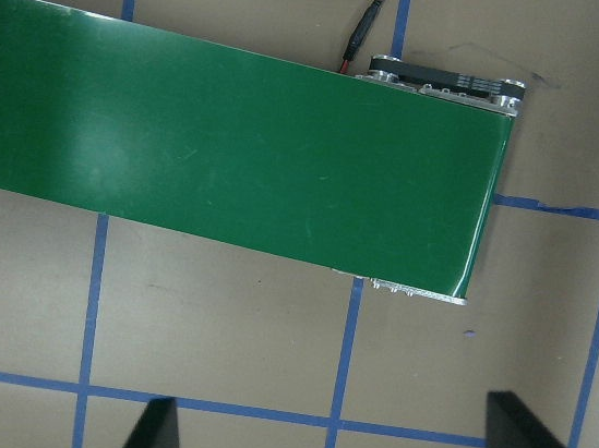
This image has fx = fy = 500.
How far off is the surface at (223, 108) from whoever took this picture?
15.4 inches

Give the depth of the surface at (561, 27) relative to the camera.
17.8 inches

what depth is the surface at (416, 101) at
15.4 inches

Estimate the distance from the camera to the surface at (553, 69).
18.0 inches

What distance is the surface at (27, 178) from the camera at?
15.6 inches

